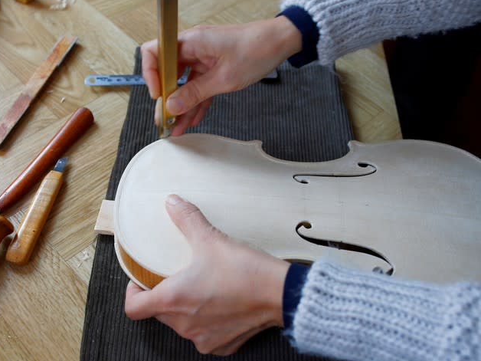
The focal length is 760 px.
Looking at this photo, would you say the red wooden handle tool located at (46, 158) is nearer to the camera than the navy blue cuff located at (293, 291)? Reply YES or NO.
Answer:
NO
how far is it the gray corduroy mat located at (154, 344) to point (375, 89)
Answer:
Roughly 16.5 in in a straight line.
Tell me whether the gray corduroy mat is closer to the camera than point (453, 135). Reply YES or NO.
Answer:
YES
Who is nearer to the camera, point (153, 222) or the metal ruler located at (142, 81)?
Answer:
That would be point (153, 222).
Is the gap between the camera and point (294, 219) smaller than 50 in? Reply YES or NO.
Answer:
YES
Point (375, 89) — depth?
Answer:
Somewhere near 36.2 in.
